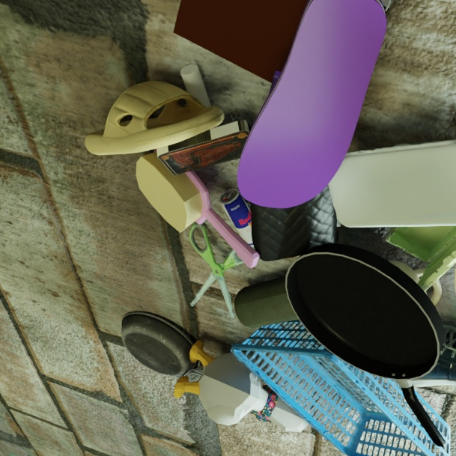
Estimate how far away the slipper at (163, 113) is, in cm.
87.7
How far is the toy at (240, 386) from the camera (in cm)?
131.2
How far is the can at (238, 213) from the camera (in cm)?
101.7
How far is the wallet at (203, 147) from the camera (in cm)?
89.5
